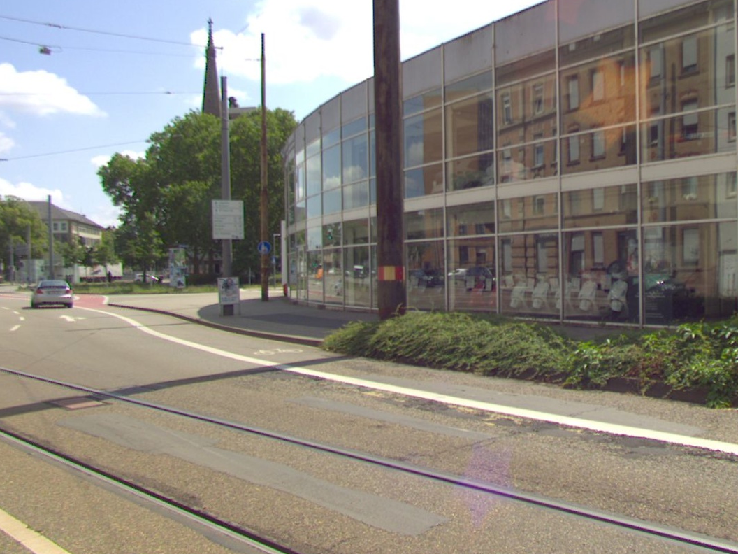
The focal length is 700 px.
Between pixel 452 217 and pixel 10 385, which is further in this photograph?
pixel 452 217

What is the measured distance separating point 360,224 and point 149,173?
6285cm

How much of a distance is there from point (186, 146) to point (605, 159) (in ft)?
242

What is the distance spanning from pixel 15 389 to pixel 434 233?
14903 millimetres

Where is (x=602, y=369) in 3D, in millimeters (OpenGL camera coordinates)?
(2831, -1097, -8178)

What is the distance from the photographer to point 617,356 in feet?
27.1

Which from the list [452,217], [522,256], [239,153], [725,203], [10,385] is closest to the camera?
[10,385]

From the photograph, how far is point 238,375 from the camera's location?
1044 centimetres

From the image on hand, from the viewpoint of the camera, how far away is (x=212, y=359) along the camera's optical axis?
42.3ft

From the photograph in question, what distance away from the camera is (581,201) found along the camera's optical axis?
595 inches

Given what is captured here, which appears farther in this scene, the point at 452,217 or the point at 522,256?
the point at 522,256

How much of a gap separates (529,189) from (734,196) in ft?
14.6

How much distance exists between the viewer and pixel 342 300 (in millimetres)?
26303

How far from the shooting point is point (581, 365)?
28.5ft

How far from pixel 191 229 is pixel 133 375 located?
7120 centimetres

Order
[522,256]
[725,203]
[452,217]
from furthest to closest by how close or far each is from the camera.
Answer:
1. [522,256]
2. [452,217]
3. [725,203]

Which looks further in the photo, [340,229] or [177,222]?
[177,222]

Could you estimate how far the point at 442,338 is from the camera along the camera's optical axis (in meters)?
10.6

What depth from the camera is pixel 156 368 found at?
1137 cm

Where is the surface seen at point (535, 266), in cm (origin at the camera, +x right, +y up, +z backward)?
(1023, 61, -4180)

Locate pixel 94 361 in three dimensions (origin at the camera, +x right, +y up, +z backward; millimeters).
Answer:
(-4556, -1391, -12597)

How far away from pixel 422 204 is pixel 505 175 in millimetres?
2724

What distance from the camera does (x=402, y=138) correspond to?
24060 mm
